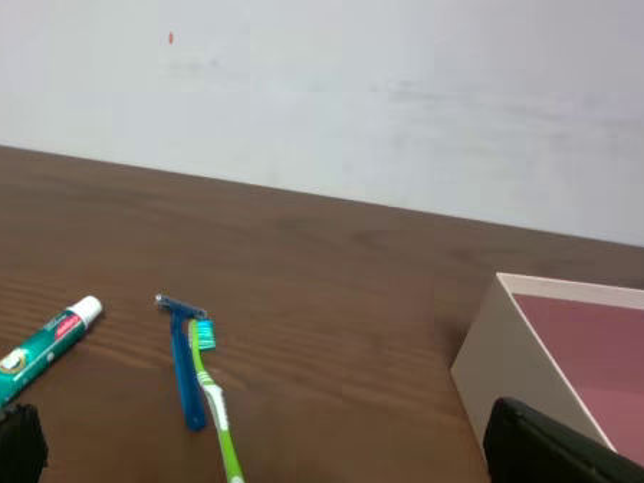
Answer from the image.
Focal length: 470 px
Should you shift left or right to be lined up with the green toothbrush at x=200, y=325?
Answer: From what I can see, left.
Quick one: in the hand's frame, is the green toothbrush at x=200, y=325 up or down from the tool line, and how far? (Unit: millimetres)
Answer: Shift 130 mm down.
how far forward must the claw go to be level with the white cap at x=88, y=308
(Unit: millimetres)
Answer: Around 224 mm to go.
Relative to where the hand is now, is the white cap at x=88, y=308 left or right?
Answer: I'd say left.
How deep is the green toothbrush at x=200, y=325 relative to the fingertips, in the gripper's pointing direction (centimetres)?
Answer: The green toothbrush at x=200, y=325 is 22.8 cm ahead.
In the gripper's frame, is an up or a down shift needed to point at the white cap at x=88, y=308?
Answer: Shift down.
